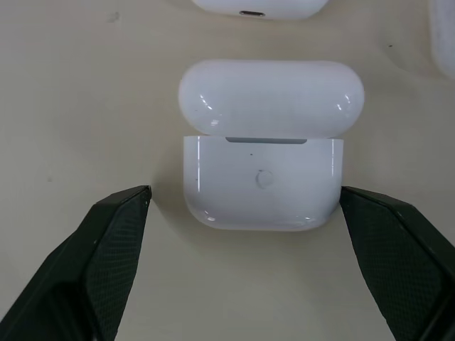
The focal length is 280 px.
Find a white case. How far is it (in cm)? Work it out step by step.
Location: (263, 181)
Opposite edges: (269, 229), (272, 61)
Size in the image = √((272 - 269)² + (229 - 61)²) = 168 px
Real size ≈ 5.0 cm
Depth = focal length · real size / size in the image = 280 · 5.0 / 168 = 8.3 cm
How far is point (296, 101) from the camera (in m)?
0.072
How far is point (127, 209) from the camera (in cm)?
7.8
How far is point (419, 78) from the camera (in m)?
0.103
